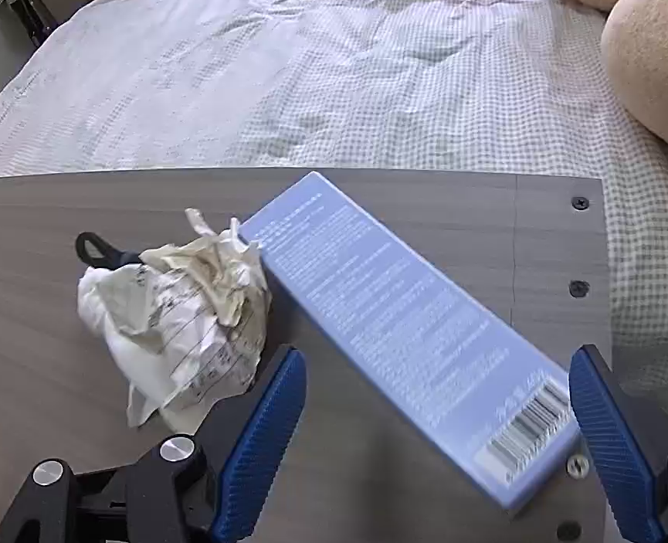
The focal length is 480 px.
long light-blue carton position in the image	(405,329)
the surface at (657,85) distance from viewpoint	9.4 inches.
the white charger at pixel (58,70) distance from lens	No white charger in this image.
